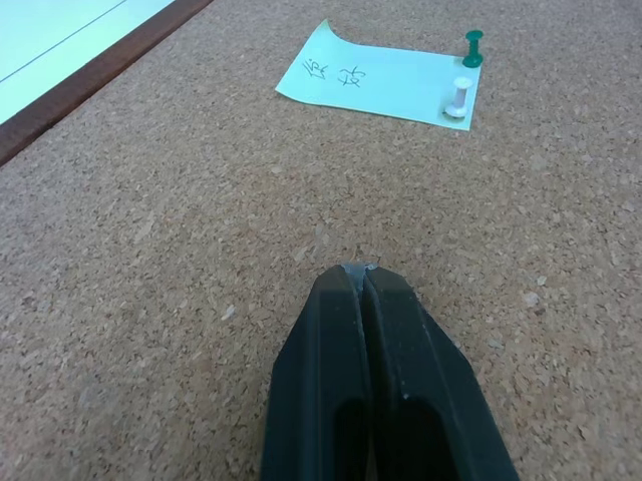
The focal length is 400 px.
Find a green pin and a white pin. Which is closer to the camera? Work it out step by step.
Green pin: at (473, 49), depth ≈ 16.2 cm
White pin: at (458, 97), depth ≈ 14.0 cm
Compare the depths: 14.0 < 16.2
Closer to the camera: white pin
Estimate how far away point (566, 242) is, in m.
0.112
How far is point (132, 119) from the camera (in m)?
0.156
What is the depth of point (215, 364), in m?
0.096
